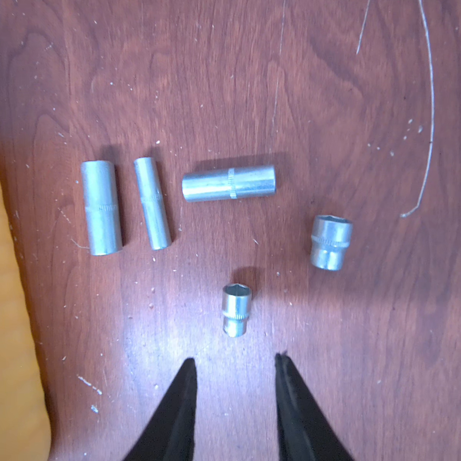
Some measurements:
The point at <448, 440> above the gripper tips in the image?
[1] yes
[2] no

2

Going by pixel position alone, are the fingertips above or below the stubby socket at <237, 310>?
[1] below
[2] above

1

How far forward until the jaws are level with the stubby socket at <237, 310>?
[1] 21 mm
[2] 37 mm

2

